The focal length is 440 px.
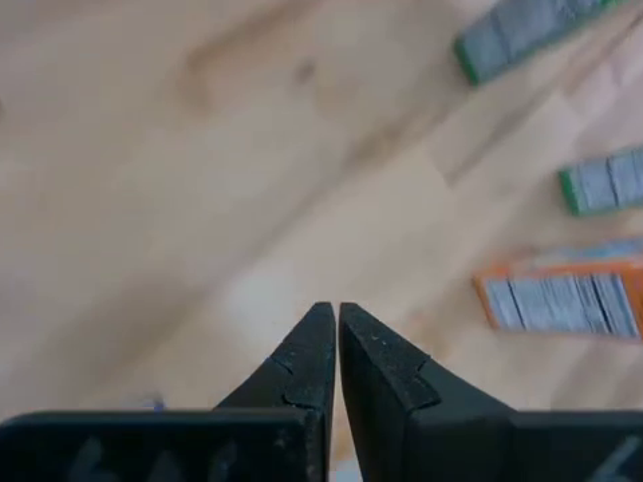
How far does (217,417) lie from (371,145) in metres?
0.28

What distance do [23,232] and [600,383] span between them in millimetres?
432

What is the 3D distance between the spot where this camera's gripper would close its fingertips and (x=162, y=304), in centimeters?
15.9

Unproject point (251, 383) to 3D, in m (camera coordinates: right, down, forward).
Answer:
(-0.011, 0.022, 0.065)

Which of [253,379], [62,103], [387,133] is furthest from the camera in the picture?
[387,133]

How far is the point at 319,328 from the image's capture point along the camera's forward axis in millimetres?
88

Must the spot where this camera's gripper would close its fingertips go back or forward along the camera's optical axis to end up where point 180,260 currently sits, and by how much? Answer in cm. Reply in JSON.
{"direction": "forward", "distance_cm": 13.5}

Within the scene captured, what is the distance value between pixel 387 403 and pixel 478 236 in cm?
28.9

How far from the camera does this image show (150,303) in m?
0.23

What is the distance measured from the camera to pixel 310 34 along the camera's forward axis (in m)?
0.29

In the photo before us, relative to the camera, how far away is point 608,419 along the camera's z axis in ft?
0.12

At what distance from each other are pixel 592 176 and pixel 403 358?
34.6cm

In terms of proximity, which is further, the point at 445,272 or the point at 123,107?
the point at 445,272

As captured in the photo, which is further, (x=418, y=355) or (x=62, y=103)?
(x=62, y=103)

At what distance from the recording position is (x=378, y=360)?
0.242 ft

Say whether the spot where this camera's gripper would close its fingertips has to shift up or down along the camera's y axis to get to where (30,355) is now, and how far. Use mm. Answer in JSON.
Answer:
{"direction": "down", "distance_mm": 38}

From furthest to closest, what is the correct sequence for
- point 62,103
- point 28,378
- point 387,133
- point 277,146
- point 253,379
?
1. point 387,133
2. point 277,146
3. point 62,103
4. point 28,378
5. point 253,379

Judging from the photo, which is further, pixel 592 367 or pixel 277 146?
pixel 592 367

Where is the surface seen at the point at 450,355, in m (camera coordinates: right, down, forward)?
(0.091, 0.081, 0.311)

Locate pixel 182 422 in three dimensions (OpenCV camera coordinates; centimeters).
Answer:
(-1.1, 1.5, 3.4)

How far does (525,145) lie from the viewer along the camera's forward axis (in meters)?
0.36

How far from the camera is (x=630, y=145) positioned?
420 millimetres

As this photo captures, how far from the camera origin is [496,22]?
1.013 feet

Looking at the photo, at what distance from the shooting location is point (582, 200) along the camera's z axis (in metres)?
0.36

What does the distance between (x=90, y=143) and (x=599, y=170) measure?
1.180 feet

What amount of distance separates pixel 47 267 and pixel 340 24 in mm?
244

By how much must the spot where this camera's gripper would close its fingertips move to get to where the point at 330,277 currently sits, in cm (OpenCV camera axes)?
(0.1, 0.4, 17.1)
